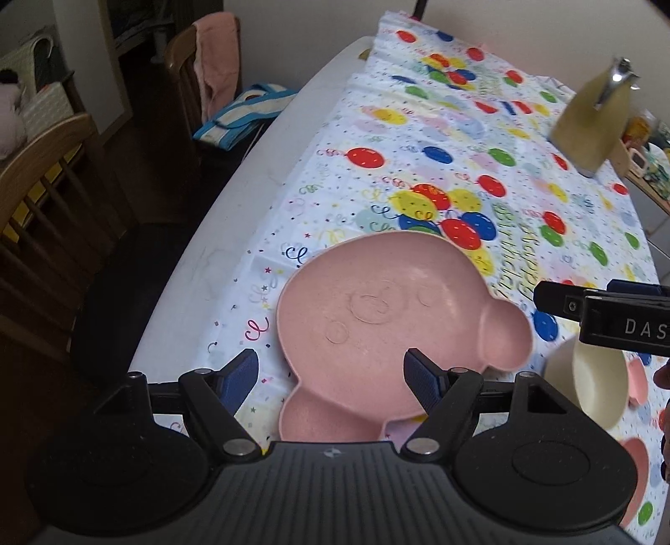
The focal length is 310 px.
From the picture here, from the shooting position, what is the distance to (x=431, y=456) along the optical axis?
0.184ft

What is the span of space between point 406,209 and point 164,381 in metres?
0.302

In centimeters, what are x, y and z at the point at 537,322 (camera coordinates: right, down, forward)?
(22.8, 4.8, 29.0)

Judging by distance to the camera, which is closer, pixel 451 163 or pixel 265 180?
pixel 265 180

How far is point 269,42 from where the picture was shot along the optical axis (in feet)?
2.631

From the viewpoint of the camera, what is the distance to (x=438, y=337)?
0.269 meters

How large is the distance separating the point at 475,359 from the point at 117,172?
5.732 feet

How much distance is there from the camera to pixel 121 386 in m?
0.078

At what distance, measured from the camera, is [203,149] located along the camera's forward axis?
30.01 inches

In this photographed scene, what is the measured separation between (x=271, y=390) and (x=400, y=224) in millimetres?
214

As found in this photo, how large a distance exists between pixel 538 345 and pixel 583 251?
207mm

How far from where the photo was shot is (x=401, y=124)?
16.98 inches

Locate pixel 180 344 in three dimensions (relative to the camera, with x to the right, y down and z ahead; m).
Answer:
(-0.129, 0.056, 0.243)

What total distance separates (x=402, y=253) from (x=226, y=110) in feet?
2.528

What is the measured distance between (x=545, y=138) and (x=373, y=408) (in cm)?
65.1

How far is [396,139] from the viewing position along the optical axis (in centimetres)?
40.8

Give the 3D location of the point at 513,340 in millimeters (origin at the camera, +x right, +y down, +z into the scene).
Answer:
(171, 57, 256)

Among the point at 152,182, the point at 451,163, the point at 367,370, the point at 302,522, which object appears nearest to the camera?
the point at 302,522

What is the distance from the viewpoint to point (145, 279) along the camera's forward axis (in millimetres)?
604

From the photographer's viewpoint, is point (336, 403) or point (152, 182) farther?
point (152, 182)

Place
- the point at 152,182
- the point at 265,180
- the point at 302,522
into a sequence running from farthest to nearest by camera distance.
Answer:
the point at 152,182, the point at 265,180, the point at 302,522

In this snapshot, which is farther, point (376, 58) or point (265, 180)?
point (376, 58)

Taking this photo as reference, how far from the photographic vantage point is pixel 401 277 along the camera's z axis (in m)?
0.289
